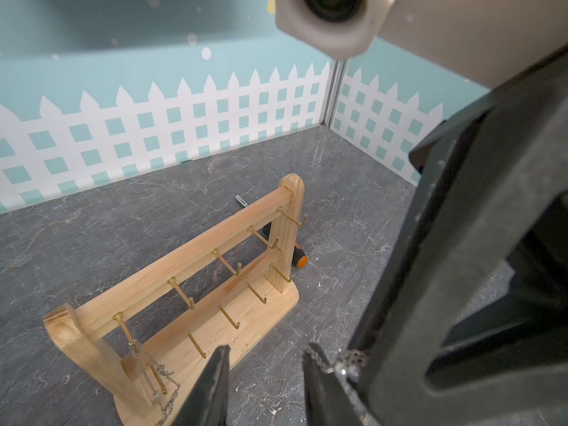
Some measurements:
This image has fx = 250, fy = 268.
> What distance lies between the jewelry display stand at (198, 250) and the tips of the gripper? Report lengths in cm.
roughly 12.4 centimeters
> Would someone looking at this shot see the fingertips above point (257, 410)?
yes
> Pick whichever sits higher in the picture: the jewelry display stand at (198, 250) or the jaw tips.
the jewelry display stand at (198, 250)
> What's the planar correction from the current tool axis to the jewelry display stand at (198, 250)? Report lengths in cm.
5.4 centimeters to the left and 2.5 centimeters down
